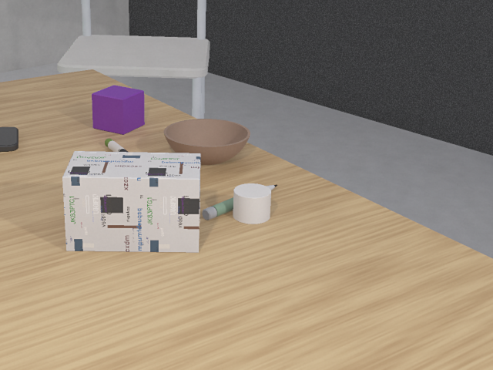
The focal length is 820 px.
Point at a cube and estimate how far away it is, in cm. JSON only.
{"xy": [118, 109], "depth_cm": 104.4}
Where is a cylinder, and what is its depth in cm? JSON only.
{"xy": [252, 203], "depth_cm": 81.2}
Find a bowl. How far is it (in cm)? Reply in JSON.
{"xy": [207, 136], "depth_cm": 101.8}
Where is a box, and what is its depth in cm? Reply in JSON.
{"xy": [132, 202], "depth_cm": 73.7}
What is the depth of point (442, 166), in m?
3.021
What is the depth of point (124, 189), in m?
0.732
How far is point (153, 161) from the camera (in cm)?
76.7
